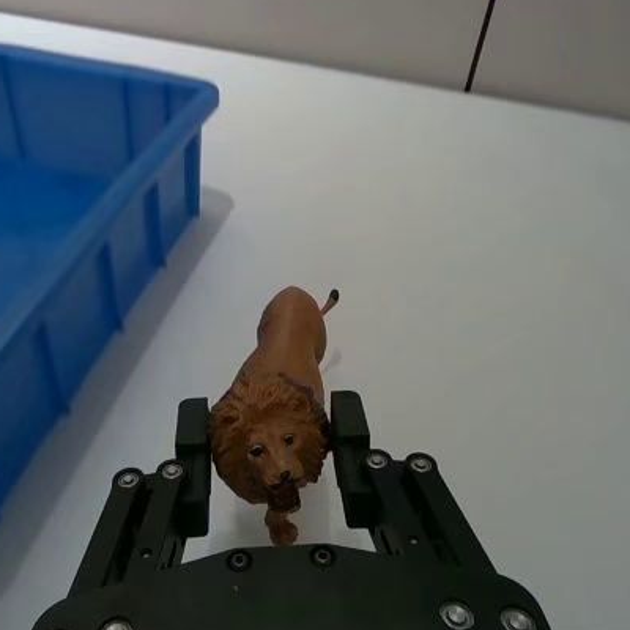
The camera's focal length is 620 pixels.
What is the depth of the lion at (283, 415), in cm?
16.2
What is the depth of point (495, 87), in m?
0.494
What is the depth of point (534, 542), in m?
0.220
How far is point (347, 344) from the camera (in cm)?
28.9
